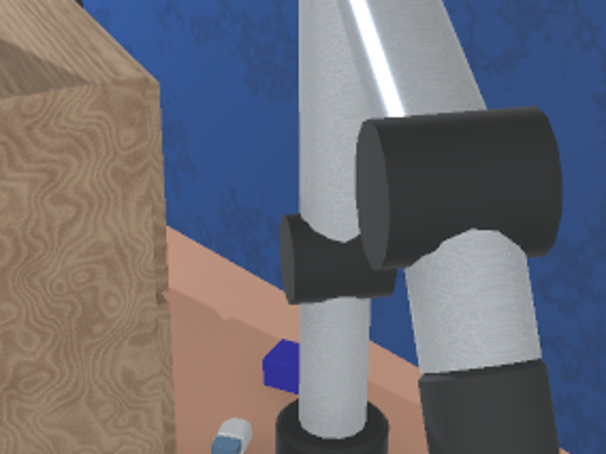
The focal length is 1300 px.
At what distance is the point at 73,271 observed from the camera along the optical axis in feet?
2.59

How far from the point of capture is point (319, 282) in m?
0.83

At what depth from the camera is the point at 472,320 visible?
0.50 m

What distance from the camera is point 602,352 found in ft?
3.77

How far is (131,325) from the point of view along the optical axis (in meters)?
0.82

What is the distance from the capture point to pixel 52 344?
80.4 cm

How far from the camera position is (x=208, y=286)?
1164mm

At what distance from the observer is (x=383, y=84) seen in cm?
56.3
